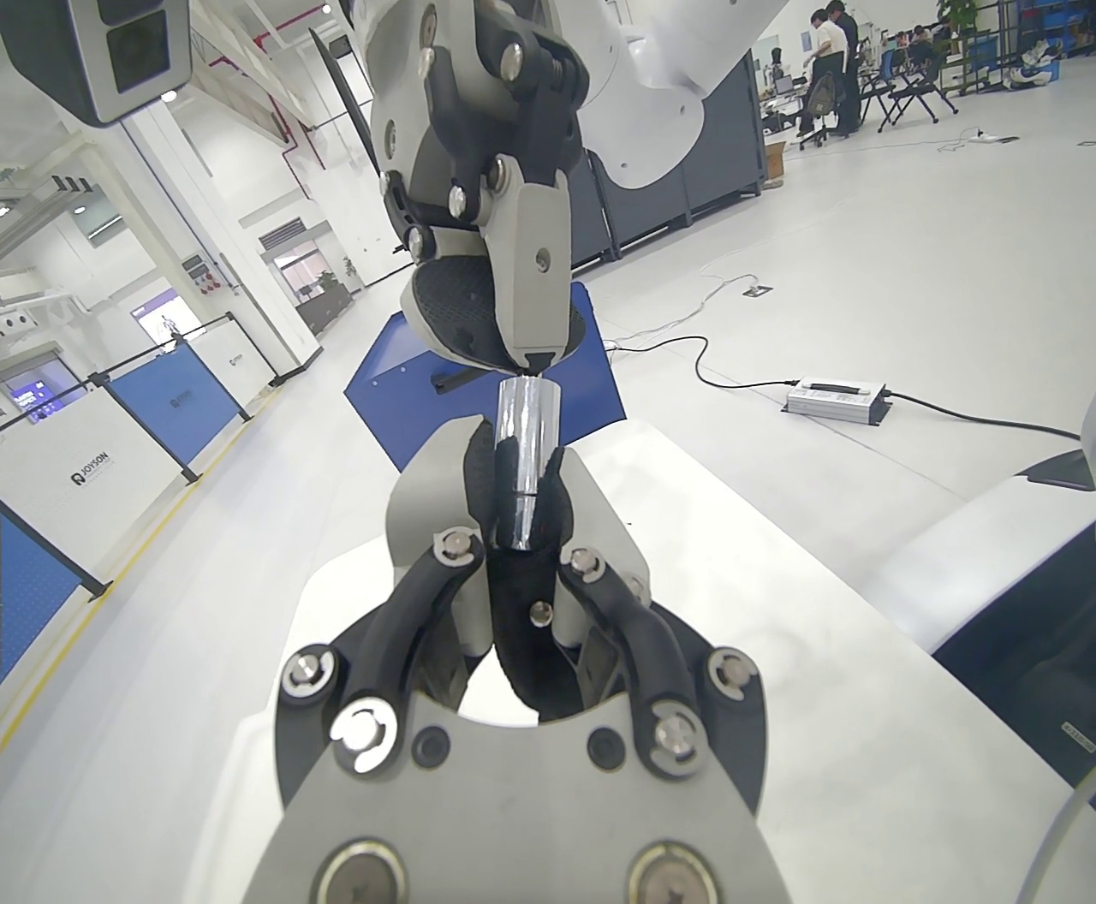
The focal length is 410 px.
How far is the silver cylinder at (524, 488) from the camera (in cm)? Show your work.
Real size ≈ 5.0 cm
Edges: (522, 550), (529, 377)
Apparent size = sqrt((529 - 522)^2 + (550 - 377)^2) = 173 px
Depth = focal length * real size / apparent size = 410 * 5.0 / 173 = 11.8 cm
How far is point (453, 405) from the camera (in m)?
0.67
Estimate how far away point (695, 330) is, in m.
2.21
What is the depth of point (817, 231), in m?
2.65
